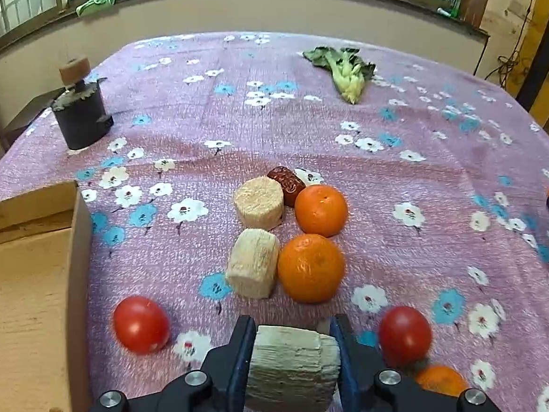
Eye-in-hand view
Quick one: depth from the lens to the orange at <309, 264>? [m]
0.145m.
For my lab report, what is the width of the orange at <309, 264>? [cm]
3.5cm.
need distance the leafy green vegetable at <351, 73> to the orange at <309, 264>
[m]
0.293m.
